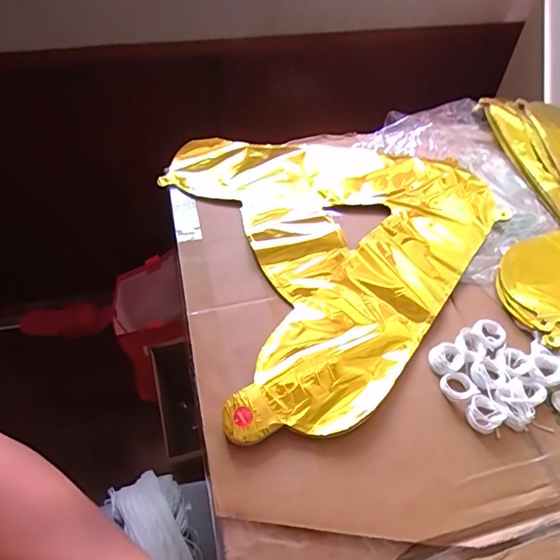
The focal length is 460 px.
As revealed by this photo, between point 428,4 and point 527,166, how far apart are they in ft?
2.065

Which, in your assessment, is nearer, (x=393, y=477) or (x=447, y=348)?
(x=393, y=477)

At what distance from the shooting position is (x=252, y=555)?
0.315 meters

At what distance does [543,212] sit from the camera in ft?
1.754

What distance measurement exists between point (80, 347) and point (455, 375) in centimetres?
124.1

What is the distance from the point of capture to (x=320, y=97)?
1058 mm

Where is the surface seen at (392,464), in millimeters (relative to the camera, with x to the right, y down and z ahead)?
(85, 139, 347)

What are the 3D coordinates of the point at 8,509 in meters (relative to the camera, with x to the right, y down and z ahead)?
(-0.156, 0.132, 0.264)

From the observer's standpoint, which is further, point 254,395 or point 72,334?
point 72,334

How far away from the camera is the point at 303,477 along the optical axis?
342 millimetres

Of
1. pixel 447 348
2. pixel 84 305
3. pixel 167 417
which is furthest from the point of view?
pixel 84 305

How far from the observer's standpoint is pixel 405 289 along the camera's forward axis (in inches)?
18.07

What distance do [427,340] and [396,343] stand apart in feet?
0.094

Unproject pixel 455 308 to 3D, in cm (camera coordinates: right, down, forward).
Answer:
(16.7, 2.8, 44.0)

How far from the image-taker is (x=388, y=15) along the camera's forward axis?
103.3 cm

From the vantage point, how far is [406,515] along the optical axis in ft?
1.065

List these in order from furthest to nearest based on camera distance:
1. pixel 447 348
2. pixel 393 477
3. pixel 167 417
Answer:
pixel 167 417, pixel 447 348, pixel 393 477

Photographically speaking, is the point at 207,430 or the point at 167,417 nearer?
the point at 207,430

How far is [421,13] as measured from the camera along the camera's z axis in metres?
1.034

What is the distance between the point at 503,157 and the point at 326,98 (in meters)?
0.553

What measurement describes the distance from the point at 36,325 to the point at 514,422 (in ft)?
4.421

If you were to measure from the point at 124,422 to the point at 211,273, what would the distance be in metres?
1.125

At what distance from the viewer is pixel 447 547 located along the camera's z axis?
319 mm
